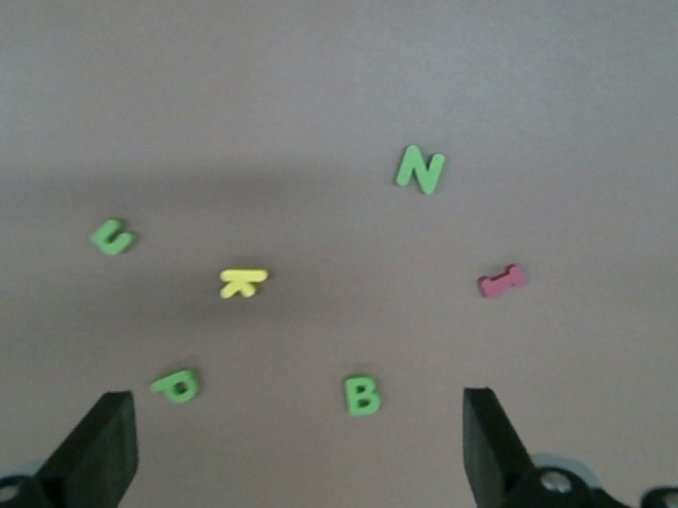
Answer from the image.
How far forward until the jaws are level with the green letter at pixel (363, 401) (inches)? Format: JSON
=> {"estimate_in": 11.2}
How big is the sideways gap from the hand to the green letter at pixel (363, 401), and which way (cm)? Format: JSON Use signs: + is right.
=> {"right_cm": 3.3}
